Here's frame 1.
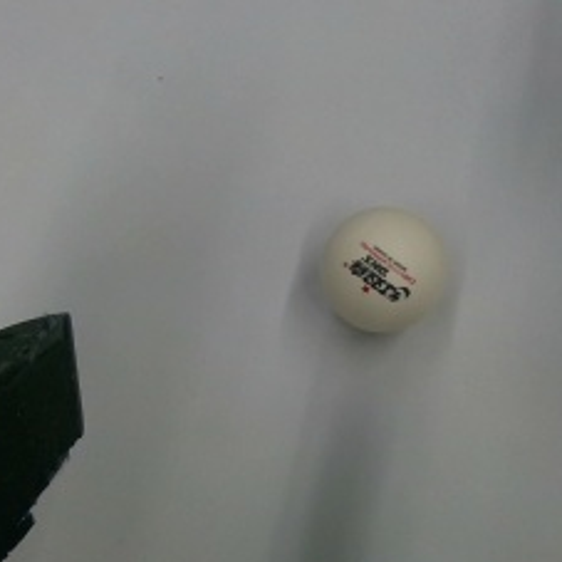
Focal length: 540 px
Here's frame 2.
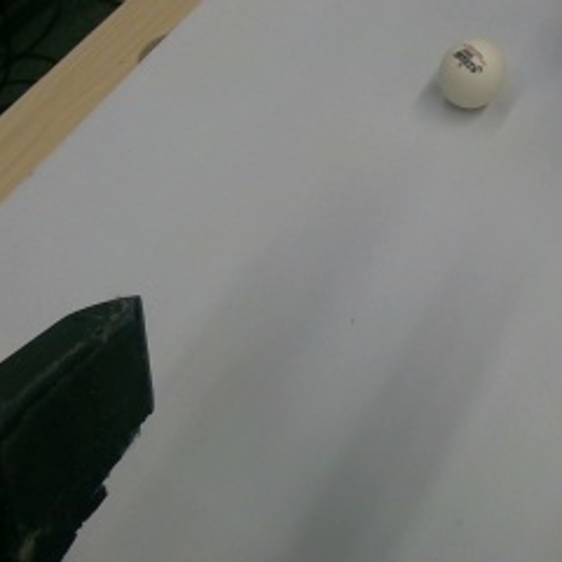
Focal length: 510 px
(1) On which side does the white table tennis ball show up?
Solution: right
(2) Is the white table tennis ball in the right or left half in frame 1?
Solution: right
